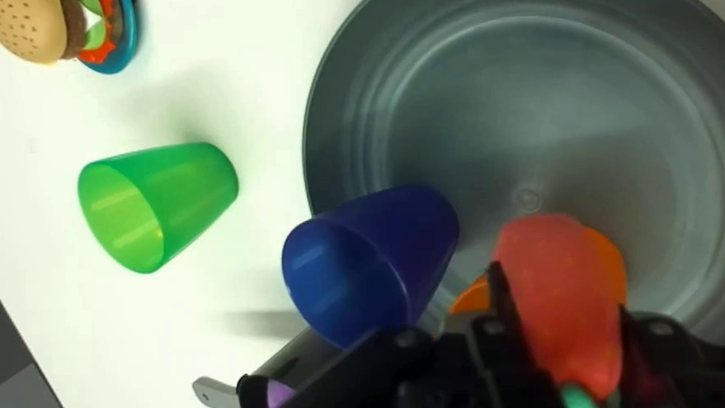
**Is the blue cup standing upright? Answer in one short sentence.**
No, the blue cup is tipped on its side.

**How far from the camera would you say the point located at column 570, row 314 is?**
Around 5.1 inches

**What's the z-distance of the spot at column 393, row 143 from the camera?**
Around 13.6 inches

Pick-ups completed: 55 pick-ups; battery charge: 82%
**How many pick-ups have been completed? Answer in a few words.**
55 pick-ups

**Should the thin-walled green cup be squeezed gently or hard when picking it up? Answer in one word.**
Gently

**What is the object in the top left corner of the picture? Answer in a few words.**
A toy burger

